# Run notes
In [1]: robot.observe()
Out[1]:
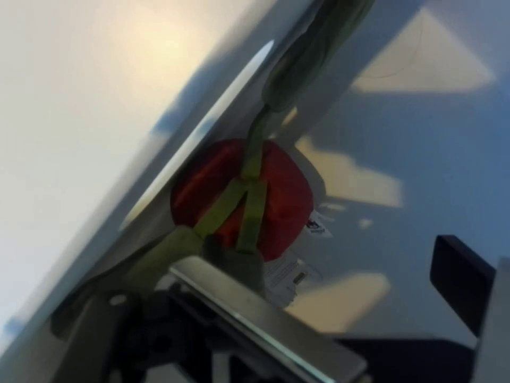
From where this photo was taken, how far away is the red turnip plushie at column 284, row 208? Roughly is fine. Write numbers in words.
Nine inches.
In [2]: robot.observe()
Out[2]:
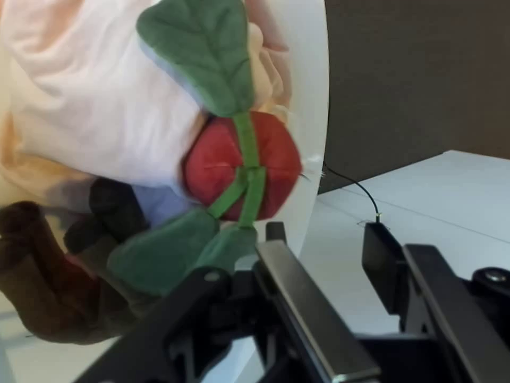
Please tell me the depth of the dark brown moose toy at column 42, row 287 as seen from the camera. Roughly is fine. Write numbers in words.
Eleven inches.
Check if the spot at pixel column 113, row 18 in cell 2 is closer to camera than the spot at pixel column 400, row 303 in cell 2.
No.
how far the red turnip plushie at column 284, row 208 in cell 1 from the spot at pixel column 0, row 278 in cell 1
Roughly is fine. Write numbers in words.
Ten inches.
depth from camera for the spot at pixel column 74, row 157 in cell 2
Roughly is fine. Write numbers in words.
Ten inches.
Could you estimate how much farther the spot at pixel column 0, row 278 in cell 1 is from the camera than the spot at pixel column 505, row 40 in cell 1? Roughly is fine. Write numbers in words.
Three inches.
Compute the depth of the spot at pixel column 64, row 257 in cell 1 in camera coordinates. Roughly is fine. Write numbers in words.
Twelve inches.
